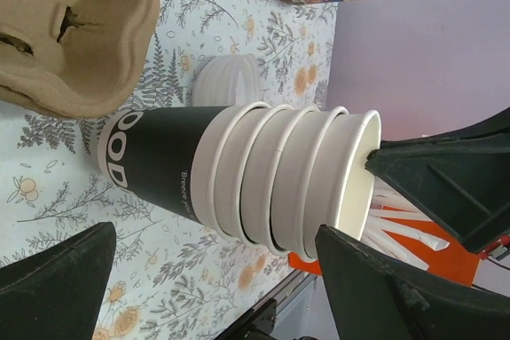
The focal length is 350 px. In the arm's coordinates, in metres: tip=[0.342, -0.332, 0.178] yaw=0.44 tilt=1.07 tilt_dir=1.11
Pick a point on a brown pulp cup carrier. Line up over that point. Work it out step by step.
Brown pulp cup carrier: at (55, 45)
Where the gripper would land: (30, 179)
Offset right in the picture ≈ 0.007 m
Offset up in the picture ≈ 0.082 m
Picture right, in the arm's axes = (cos(yaw), sin(yaw)) = (cos(0.44), sin(0.44)) = (0.905, 0.426)
Picture up, in the arm's axes = (-sin(yaw), cos(yaw)) = (-0.426, 0.905)
Move = offset right × picture right + offset up × picture up = 0.007 × (0.905, 0.426) + 0.082 × (-0.426, 0.905) = (-0.029, 0.077) m
Target = tip + move = (0.342, -0.332) + (-0.029, 0.077) = (0.313, -0.255) m
Distance to move = √((-0.029)² + 0.077²) = 0.082 m
Lined up to begin with (within 0.02 m)? 0.082 ≥ 0.02, so no
